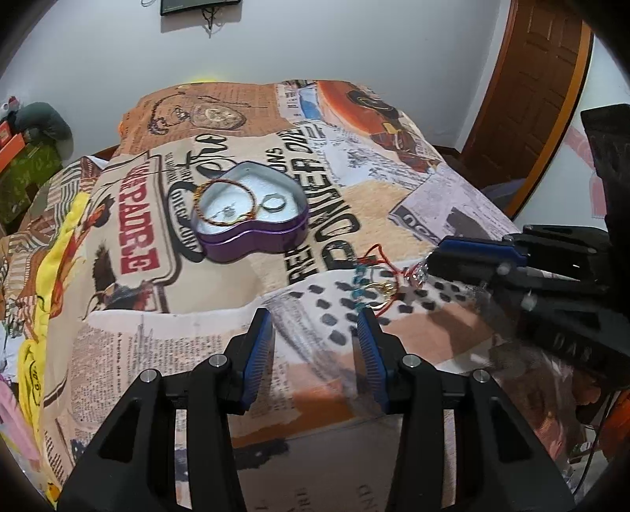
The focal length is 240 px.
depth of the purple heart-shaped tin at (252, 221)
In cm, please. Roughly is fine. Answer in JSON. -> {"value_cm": 18}
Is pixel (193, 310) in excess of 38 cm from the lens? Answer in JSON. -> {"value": false}
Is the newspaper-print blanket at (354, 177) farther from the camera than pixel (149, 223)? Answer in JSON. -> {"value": true}
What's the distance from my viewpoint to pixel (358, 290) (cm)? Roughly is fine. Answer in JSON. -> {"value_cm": 16}
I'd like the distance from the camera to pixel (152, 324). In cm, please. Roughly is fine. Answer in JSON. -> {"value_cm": 14}
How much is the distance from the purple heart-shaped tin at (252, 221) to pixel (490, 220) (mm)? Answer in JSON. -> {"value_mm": 338}
